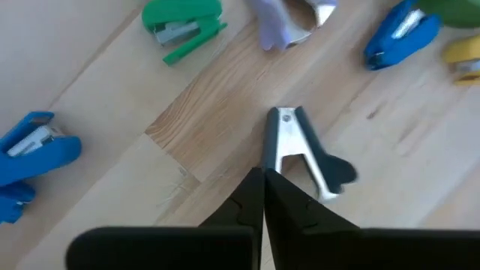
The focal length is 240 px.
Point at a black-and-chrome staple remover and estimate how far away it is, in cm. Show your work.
Location: (304, 150)
Edges: (267, 120), (334, 198)
Apparent size = sqrt((334 - 267)^2 + (198 - 120)^2) = 103 px
Real size ≈ 5.6 cm
Distance = focal length * real size / apparent size = 240 * 5.6 / 103 = 13.0 cm
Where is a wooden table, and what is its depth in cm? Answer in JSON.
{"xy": [112, 105], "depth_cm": 13.1}
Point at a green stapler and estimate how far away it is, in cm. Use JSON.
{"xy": [182, 24], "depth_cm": 11.9}
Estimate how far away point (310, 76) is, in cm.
14.5
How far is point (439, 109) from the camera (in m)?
0.16
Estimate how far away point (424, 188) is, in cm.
16.4
